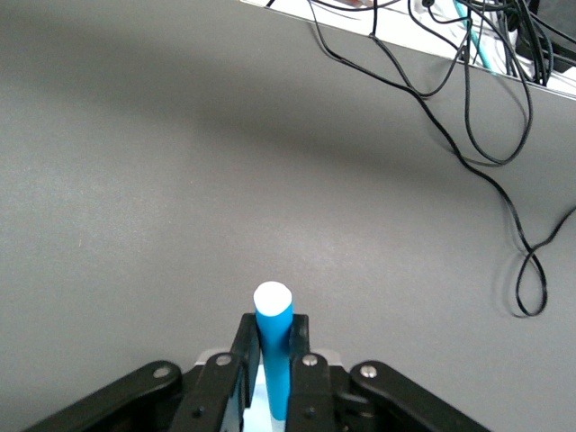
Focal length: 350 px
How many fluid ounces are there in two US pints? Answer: Two US pints make 32 US fluid ounces.
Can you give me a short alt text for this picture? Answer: A black robot gripper holds a blue cylinder with a white end over a plain grey surface, with loose black cables nearby.
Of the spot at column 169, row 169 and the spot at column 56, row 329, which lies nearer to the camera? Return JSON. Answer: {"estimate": "spot at column 56, row 329"}
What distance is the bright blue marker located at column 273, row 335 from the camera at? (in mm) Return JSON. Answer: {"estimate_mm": 142}
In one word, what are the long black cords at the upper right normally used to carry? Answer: Electricity
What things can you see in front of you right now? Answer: I can see my black gripper fingers, a blue cylinder with a white end, a grey surface, and a tangle of black cables with a bit of light blue cable among them.
